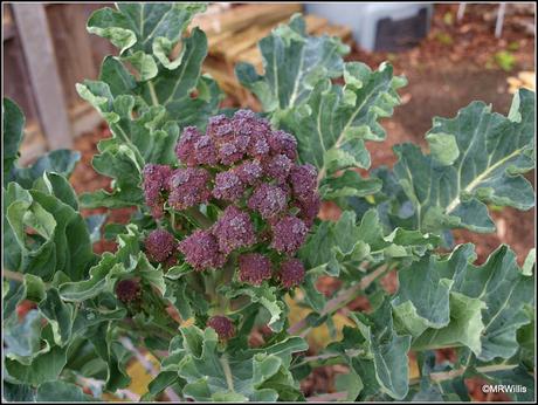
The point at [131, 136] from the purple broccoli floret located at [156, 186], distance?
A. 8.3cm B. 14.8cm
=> A
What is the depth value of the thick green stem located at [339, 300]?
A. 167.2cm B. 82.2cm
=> B
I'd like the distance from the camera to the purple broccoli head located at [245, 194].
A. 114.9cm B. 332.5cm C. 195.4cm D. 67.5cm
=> D
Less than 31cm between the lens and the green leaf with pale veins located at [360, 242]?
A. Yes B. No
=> B
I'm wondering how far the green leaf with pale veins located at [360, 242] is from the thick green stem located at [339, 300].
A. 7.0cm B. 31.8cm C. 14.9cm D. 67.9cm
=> C
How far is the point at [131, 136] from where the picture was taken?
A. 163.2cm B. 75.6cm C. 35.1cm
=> B
